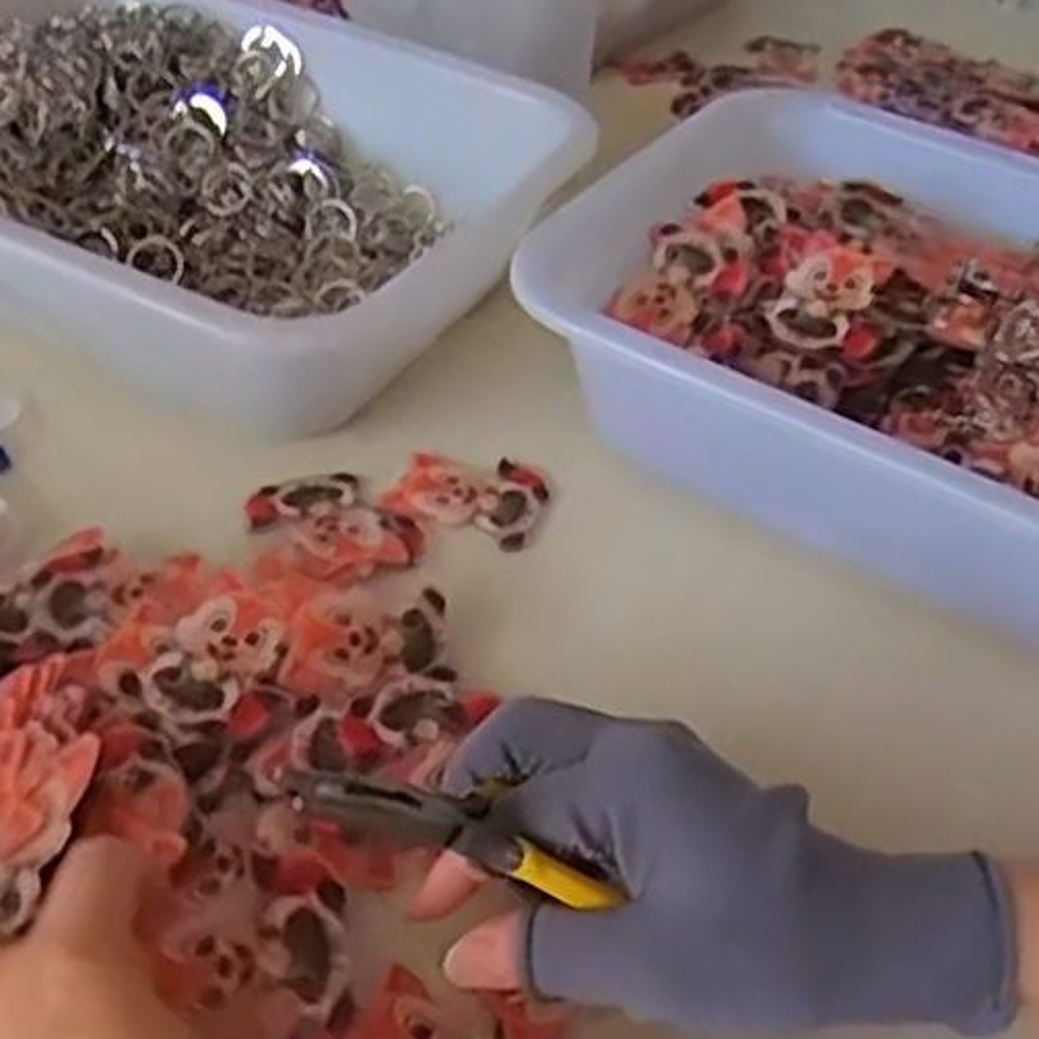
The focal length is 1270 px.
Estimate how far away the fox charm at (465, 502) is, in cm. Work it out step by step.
Edges: (398, 475), (541, 523)
Real size ≈ 6.1 cm
Apparent size = √((541 − 398)² + (523 − 475)²) = 151 px
Depth = focal length × real size ÷ apparent size = 1270 × 6.1 ÷ 151 = 51.3 cm
